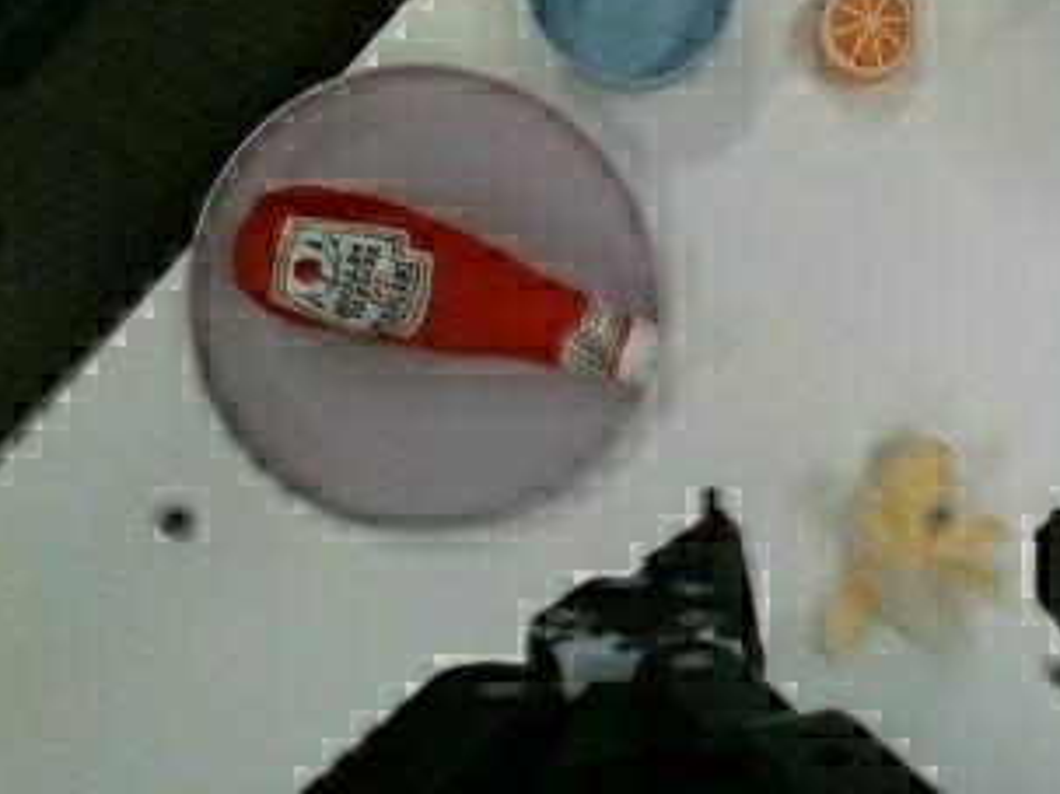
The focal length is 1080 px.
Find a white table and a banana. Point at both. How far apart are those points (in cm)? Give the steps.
White table: at (1012, 271), depth ≈ 59.4 cm
Banana: at (907, 540), depth ≈ 59.1 cm
Difference in the image plane ≈ 15.8 cm
Depth difference = 59.4 - 59.1 = 0.3 cm
Distance = sqrt(difference in the image plane^2 + depth difference^2) = sqrt(15.8^2 + 0.3^2) = 15.8 cm
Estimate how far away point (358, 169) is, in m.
0.583
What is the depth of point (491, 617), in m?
0.586
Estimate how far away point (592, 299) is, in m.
0.588
